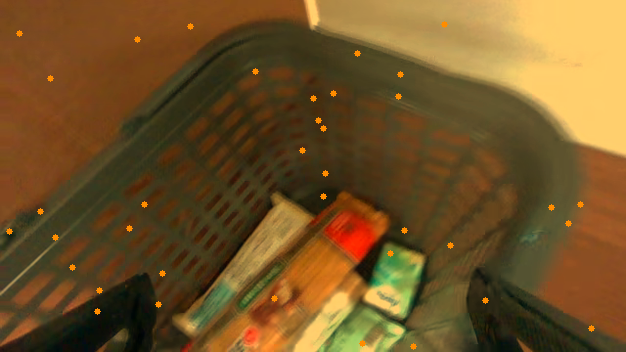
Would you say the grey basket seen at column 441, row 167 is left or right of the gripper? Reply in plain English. Right.
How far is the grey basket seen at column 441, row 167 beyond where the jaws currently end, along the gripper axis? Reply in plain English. Around 7.3 in to go.
